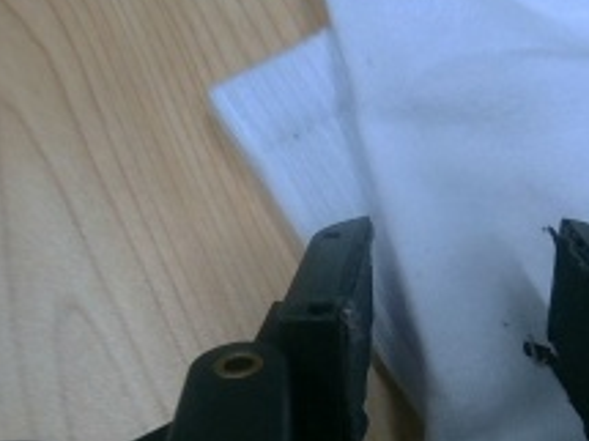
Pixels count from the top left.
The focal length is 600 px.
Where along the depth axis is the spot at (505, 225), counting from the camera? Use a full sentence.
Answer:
As far as I can tell, the spot at (505, 225) is 10.6 cm from the camera.
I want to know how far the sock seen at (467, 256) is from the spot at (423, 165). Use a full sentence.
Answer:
As the crow flies, the sock seen at (467, 256) to the spot at (423, 165) is 2.0 cm.
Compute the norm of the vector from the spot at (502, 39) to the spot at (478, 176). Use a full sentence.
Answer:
The actual distance between the spot at (502, 39) and the spot at (478, 176) is close to 3.8 cm.
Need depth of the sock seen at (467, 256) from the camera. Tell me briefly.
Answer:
The sock seen at (467, 256) sits 10.2 cm from the camera.
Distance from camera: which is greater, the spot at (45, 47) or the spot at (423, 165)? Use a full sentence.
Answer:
Out of the spot at (45, 47) and the spot at (423, 165), the one further from the camera is the spot at (45, 47).
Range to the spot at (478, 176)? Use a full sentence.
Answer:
From where the picture was taken, the spot at (478, 176) is about 11.1 cm away.
